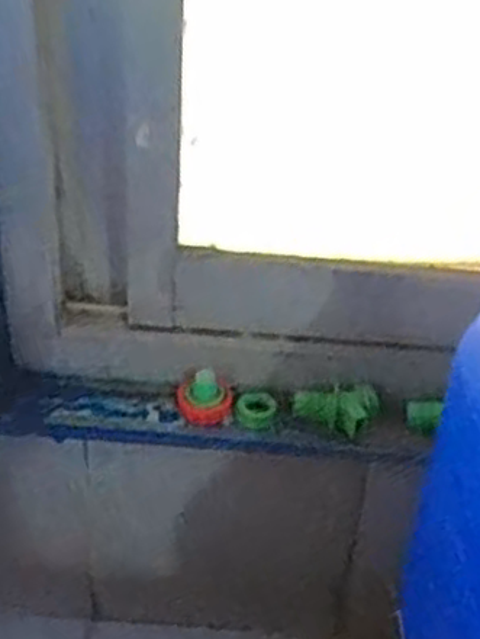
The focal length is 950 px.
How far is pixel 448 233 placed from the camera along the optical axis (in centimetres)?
70.9

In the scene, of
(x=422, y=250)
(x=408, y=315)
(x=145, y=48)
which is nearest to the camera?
(x=145, y=48)

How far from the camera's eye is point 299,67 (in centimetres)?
71.2

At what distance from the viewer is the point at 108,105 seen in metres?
0.600

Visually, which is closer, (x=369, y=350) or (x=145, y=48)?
(x=145, y=48)

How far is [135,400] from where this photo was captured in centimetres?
69.2

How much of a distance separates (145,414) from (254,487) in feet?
0.337

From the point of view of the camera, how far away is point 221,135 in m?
0.757

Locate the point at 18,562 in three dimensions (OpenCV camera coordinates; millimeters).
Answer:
(-175, 192, 739)

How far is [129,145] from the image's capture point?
0.618m

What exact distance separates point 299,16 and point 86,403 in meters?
0.314

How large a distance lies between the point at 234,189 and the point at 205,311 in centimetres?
13.2

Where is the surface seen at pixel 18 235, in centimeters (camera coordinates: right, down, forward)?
(-14.9, -5.5, 65.1)

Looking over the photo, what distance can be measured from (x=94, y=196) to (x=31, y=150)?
0.059 meters

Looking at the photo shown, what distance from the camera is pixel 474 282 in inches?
24.89

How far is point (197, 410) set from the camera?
0.693 metres

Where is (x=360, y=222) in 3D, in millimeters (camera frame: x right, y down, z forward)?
(93, -73, 740)

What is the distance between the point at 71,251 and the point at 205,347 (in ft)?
0.391

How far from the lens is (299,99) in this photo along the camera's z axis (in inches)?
28.51

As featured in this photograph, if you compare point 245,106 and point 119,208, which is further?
point 245,106

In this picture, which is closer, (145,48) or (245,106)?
(145,48)

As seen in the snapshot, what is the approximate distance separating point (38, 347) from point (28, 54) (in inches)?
7.86

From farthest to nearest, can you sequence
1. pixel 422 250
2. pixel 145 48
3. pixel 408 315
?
1. pixel 422 250
2. pixel 408 315
3. pixel 145 48
